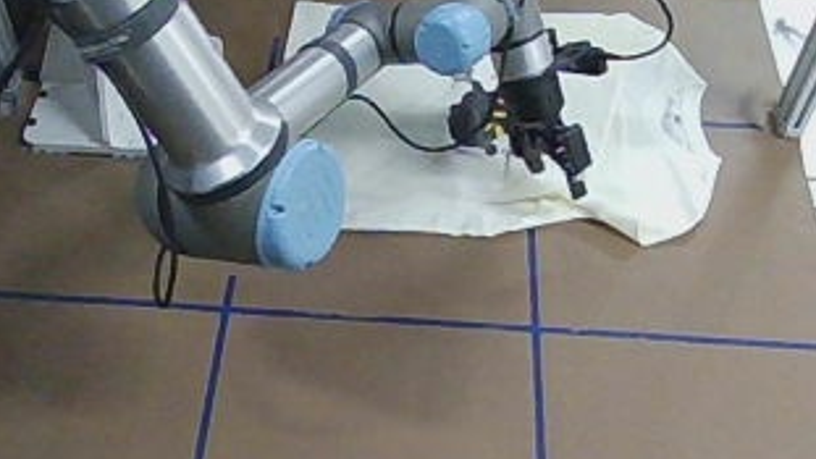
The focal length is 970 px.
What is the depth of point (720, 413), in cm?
116.7
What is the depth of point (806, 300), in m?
1.262
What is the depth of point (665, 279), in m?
1.290
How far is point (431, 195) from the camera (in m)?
1.366
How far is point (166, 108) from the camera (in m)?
0.759
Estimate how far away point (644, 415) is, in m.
1.166
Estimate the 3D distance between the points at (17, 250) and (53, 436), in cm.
30.0
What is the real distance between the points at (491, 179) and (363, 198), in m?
0.187
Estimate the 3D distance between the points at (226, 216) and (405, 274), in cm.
49.5
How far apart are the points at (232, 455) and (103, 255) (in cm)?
36.0
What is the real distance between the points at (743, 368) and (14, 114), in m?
1.091
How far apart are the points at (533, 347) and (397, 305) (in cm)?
18.3
